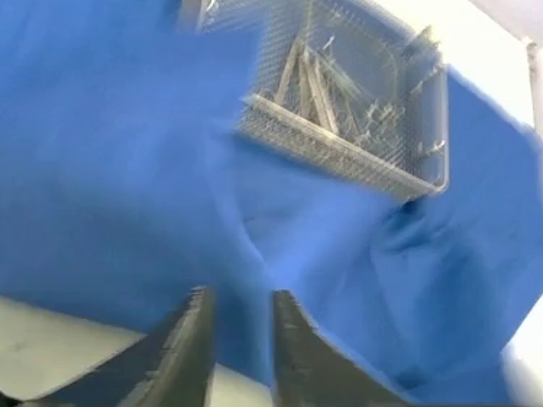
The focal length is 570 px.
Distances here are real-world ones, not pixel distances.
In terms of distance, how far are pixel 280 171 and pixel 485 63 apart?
54.1 cm

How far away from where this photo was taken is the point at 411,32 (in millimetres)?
846

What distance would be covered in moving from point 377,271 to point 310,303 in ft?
0.384

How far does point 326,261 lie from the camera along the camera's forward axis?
0.616 metres

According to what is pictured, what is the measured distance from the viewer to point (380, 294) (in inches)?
25.90

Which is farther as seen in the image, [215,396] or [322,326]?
[322,326]

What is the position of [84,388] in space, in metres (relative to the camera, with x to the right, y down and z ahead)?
(-0.027, 0.026, 0.079)

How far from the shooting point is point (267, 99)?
24.73 inches

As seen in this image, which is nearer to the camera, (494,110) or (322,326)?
(322,326)

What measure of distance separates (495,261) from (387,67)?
1.051ft

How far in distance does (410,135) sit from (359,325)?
26.8 cm

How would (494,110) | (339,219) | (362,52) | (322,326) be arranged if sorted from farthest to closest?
(494,110) → (362,52) → (339,219) → (322,326)

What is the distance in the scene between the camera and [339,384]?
8.2cm

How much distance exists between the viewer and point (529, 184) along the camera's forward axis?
0.948 m

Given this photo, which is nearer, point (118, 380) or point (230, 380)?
point (118, 380)

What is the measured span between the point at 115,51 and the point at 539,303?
2.380ft

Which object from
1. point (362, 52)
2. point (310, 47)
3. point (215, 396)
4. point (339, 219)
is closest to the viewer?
point (215, 396)

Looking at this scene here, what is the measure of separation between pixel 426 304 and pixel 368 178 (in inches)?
6.97

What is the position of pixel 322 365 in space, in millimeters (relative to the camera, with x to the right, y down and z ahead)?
(8, 26, 90)

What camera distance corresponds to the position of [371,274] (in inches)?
25.85

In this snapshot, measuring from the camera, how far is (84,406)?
0.071 meters

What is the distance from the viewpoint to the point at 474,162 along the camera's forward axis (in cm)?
86.0

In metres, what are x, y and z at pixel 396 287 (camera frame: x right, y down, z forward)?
(0.148, 0.101, 0.677)
